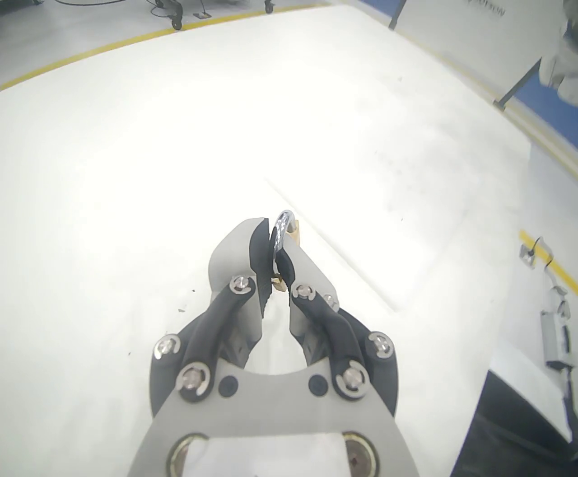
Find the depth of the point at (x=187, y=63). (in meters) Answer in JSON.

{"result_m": 0.293}

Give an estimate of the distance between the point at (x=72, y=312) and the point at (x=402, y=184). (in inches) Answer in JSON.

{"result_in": 14.2}

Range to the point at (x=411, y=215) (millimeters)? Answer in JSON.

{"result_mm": 260}

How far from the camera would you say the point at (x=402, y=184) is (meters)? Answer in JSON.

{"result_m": 0.278}

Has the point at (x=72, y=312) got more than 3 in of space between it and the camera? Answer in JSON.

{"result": true}

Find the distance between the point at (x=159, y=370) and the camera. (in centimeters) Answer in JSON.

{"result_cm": 7.2}

